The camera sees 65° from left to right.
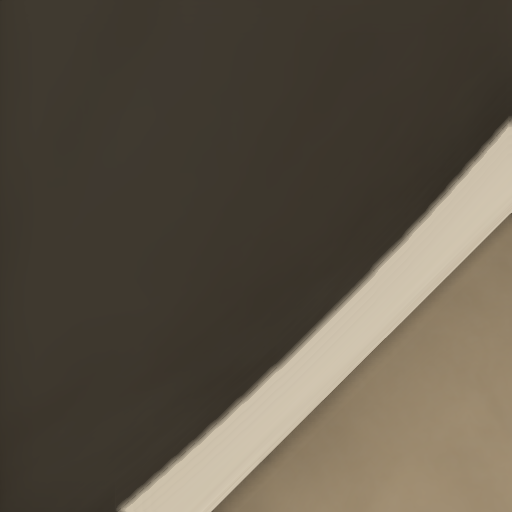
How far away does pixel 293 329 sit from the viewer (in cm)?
61.0

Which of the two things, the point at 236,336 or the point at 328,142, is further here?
the point at 236,336

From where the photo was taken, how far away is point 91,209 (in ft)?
0.480

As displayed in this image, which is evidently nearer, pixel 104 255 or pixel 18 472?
pixel 104 255

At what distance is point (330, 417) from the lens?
123.6 cm

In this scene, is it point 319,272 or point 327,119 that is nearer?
point 327,119

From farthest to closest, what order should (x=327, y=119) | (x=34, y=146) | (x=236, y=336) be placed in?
(x=236, y=336) → (x=327, y=119) → (x=34, y=146)

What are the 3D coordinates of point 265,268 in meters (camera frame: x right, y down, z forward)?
(0.008, 0.010, 0.325)

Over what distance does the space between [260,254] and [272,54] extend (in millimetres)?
160

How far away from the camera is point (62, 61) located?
4.06 inches

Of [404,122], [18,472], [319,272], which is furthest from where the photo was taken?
[319,272]

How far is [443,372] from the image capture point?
1.276 meters

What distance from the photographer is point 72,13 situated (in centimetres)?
9.7

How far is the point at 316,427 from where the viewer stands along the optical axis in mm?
1226

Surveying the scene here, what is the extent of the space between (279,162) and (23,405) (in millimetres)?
187

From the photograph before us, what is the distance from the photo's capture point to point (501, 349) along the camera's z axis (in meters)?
1.297

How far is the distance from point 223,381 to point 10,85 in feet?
1.535

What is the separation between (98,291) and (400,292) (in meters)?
0.165

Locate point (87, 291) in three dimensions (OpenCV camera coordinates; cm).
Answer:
(-7.6, 1.6, 17.9)

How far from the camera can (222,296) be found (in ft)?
0.988

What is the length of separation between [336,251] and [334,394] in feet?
3.078

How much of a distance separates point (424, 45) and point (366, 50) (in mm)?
67

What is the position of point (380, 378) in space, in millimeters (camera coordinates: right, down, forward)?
(398, 392, 1278)
